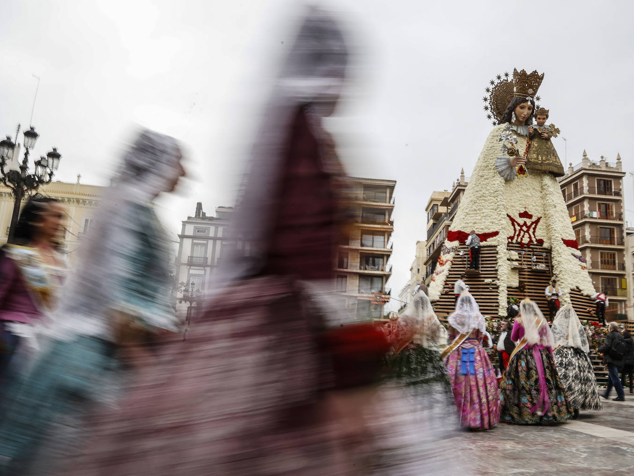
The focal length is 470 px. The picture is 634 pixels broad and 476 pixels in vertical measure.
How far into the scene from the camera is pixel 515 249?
1583 cm

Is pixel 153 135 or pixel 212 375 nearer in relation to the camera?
pixel 212 375

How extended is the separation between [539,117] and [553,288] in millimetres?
5920

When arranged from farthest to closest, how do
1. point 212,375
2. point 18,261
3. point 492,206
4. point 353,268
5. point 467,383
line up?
point 492,206 → point 467,383 → point 18,261 → point 353,268 → point 212,375

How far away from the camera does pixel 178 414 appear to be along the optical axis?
0.72m

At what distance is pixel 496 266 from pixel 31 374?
15.6m

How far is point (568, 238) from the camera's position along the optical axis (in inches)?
632

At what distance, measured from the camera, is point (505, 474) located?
334 centimetres

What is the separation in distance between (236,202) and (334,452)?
470mm

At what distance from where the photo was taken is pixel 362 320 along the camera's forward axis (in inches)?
32.7

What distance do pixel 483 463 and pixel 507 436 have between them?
2.16 metres

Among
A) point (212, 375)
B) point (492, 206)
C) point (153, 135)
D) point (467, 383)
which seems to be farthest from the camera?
point (492, 206)

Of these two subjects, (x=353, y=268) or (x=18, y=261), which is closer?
(x=353, y=268)

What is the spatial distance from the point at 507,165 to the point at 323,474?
658 inches

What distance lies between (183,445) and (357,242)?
0.46 m

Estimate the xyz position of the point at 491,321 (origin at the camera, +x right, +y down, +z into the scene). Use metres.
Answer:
(5.27, 2.51, 14.19)

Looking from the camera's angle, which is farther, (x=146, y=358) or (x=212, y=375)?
(x=146, y=358)

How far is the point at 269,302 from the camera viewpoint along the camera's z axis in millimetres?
782

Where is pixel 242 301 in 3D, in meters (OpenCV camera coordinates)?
(-0.13, 0.11, 0.79)

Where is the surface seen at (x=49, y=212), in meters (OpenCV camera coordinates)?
(-1.48, -0.14, 2.60)

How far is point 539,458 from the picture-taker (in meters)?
4.02

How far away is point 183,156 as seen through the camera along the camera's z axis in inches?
58.5

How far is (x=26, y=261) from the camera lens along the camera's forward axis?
2.36 m
